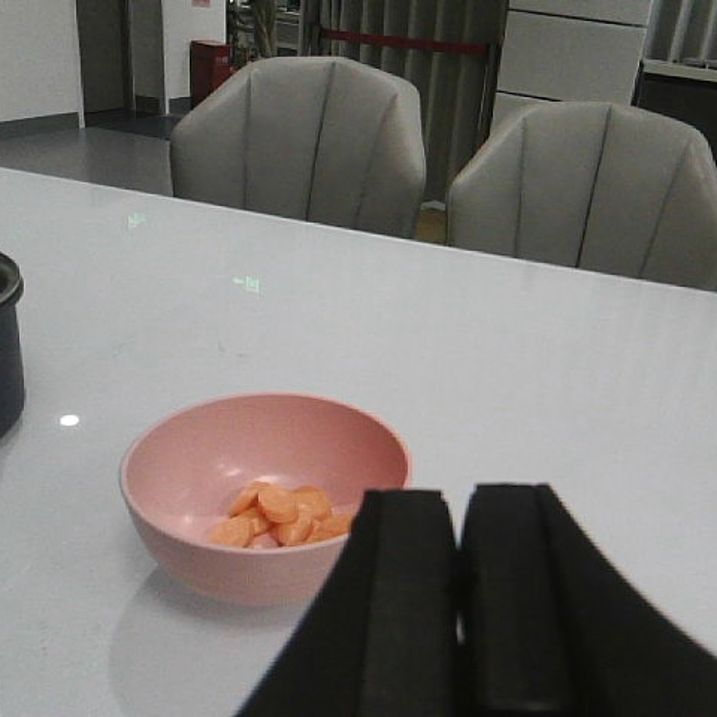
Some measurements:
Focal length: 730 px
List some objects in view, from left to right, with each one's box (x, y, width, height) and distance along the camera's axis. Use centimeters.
- pink bowl: [121, 393, 290, 212], 37.9 cm
- gray chair: [170, 57, 256, 181], 140.1 cm
- orange carrot piece: [208, 515, 46, 32], 37.5 cm
- orange carrot piece: [229, 481, 38, 36], 38.7 cm
- orange carrot piece: [239, 506, 33, 30], 38.1 cm
- orange carrot piece: [257, 484, 42, 39], 38.1 cm
- orange carrot piece: [270, 511, 44, 36], 37.8 cm
- orange carrot piece: [294, 485, 38, 35], 39.6 cm

